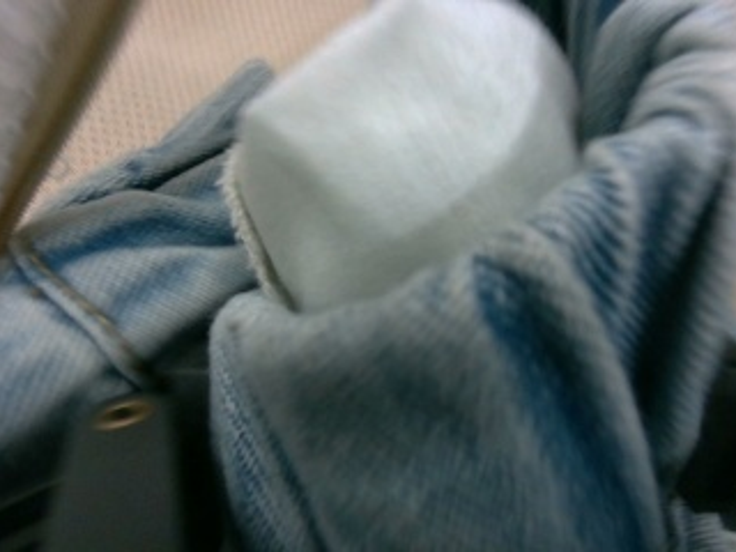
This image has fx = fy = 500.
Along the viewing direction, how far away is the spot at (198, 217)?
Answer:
Along the camera's viewing axis, the spot at (198, 217) is 11.4 centimetres out.
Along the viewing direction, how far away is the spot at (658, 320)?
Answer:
Along the camera's viewing axis, the spot at (658, 320) is 6.5 centimetres out.
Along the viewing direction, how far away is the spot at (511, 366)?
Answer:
Along the camera's viewing axis, the spot at (511, 366) is 6.0 centimetres out.
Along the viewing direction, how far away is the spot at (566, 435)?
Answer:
Along the camera's viewing axis, the spot at (566, 435) is 6.0 centimetres out.
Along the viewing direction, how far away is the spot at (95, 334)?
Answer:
Along the camera's viewing axis, the spot at (95, 334) is 9.3 centimetres out.
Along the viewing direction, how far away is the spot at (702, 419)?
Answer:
Along the camera's viewing axis, the spot at (702, 419) is 6.7 centimetres out.
